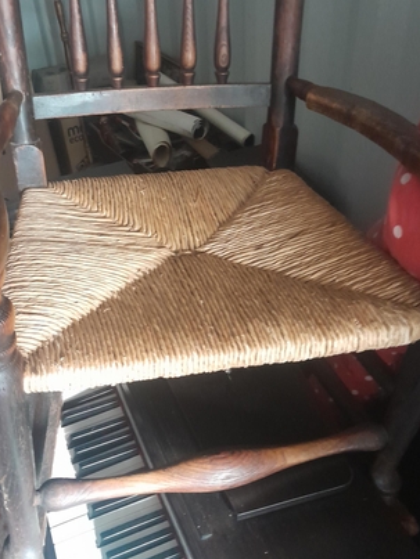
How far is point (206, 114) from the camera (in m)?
1.374
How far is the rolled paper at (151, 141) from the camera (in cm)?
141.2
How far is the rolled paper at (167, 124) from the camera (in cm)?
140.8
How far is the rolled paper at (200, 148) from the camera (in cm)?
139.3
